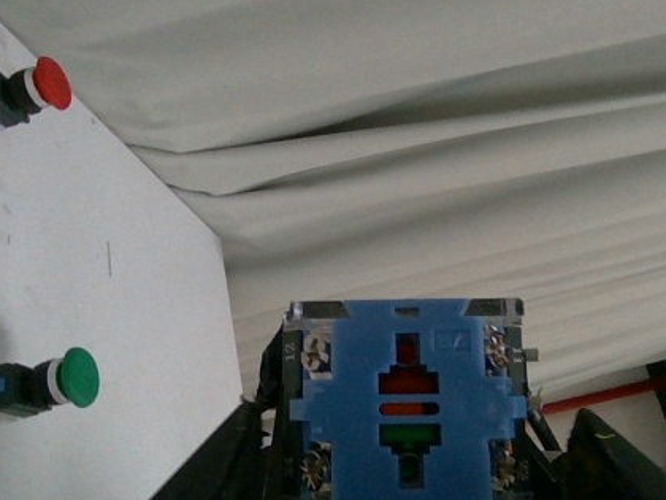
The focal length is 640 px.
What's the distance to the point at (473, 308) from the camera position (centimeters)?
Approx. 9.0 centimeters

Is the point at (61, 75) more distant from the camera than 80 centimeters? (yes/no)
No

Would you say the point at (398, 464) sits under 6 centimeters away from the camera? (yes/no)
No

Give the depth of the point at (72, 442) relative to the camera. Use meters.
Approx. 0.483 meters

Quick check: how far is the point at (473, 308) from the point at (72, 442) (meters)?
Approx. 0.471 meters

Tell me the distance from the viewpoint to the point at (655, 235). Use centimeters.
Approx. 108.5 centimeters

